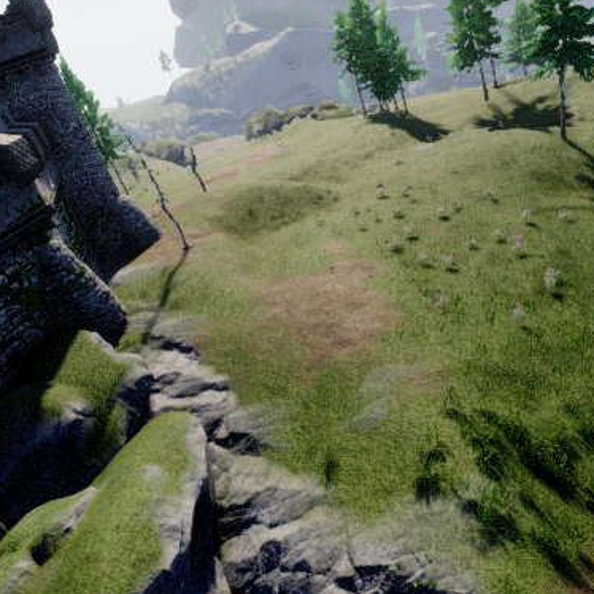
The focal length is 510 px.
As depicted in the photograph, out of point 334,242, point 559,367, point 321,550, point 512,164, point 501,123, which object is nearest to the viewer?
point 321,550

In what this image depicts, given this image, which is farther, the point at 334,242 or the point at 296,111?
the point at 296,111

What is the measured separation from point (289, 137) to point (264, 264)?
36717 mm

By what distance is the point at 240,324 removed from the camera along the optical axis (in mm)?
22557

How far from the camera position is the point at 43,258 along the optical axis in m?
22.5

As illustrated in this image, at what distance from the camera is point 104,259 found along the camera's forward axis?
3190cm

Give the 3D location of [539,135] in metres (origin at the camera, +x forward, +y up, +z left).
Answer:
(34.57, 11.36, -16.87)

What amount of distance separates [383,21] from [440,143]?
1585 cm

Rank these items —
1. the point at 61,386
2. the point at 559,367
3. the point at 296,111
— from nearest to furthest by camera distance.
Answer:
1. the point at 559,367
2. the point at 61,386
3. the point at 296,111

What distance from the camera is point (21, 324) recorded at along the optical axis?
21952 mm

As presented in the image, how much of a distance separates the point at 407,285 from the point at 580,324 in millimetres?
6726

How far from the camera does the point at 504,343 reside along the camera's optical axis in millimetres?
18533

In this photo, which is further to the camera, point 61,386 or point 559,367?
point 61,386

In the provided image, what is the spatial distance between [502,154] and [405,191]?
763cm

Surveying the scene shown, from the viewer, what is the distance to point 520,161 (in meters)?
32.6

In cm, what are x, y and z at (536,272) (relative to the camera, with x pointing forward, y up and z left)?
(2242, 120, -1043)

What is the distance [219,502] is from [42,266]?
1315 cm

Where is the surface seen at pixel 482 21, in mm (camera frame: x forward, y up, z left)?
(44749, 25734, -17239)

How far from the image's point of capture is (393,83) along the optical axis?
47.8m

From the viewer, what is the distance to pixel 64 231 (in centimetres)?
2673

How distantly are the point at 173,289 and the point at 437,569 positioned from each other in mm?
18418

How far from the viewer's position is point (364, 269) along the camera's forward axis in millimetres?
23793

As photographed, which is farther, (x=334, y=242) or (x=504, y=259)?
(x=334, y=242)
